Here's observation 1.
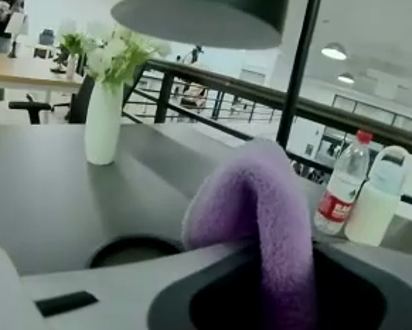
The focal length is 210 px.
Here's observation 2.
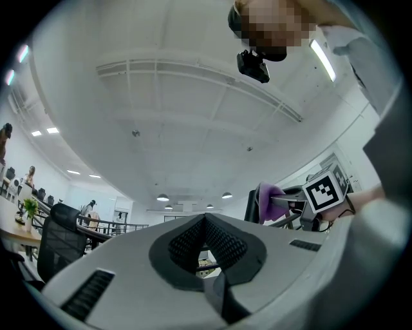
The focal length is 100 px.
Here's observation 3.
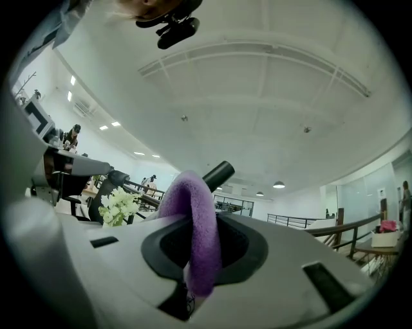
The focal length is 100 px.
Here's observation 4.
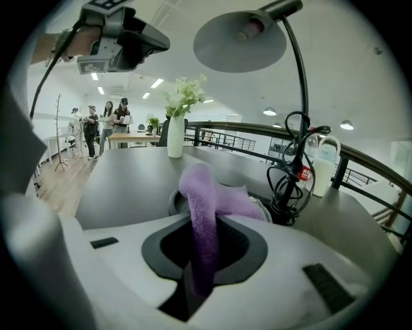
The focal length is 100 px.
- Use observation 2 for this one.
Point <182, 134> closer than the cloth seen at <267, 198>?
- no
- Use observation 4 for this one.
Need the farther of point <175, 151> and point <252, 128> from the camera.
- point <252, 128>
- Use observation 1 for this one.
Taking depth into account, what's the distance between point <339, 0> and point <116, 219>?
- 4.860 metres
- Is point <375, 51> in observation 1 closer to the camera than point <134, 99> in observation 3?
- no
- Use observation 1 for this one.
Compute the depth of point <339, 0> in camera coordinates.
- 2.851 metres
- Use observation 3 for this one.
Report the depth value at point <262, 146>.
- 3.419 metres
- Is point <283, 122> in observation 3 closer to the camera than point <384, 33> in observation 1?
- yes
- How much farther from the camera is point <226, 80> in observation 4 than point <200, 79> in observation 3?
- 0.997 metres
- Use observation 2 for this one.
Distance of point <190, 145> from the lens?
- 3.286 metres
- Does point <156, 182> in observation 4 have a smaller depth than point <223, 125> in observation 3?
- yes
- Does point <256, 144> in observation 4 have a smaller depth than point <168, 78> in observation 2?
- no
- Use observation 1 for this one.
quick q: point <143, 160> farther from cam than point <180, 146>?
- no
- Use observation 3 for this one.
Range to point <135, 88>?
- 1.763 metres
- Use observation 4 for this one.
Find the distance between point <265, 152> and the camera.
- 7.146 metres
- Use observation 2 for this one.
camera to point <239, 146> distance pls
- 3.474 metres
